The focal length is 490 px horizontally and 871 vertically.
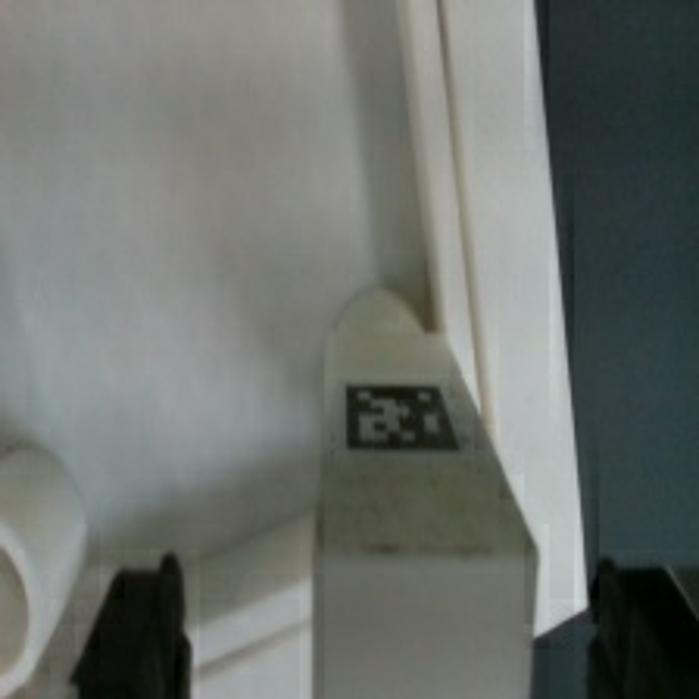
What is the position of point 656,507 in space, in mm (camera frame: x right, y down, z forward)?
(102, 31, 167)

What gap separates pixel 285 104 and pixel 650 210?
11.3 cm

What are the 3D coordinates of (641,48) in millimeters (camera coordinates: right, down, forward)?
(84, -49, 145)

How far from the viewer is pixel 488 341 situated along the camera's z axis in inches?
5.01

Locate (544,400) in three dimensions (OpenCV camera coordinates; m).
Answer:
(0.050, 0.008, 0.130)

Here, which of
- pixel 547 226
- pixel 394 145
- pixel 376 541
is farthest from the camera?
pixel 394 145

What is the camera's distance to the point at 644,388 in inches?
6.34

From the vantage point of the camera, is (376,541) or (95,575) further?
(95,575)

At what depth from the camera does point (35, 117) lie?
14.1 centimetres

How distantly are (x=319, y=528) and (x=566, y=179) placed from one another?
11.5 centimetres

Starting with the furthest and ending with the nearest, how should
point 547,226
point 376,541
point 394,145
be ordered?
point 394,145 → point 547,226 → point 376,541

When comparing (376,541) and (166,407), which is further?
(166,407)

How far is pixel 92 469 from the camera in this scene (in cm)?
15.6

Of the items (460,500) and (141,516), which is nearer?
(460,500)

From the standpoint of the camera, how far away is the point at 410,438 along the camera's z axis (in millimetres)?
88

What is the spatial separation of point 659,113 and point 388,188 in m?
0.08

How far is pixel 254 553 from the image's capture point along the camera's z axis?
15.4cm

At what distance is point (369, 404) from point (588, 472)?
3.99 inches

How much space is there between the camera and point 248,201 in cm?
14.6

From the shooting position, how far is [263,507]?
0.16 meters

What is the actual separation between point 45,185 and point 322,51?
0.08 m

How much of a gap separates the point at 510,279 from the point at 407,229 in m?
0.04

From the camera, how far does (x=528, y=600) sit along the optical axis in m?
0.07
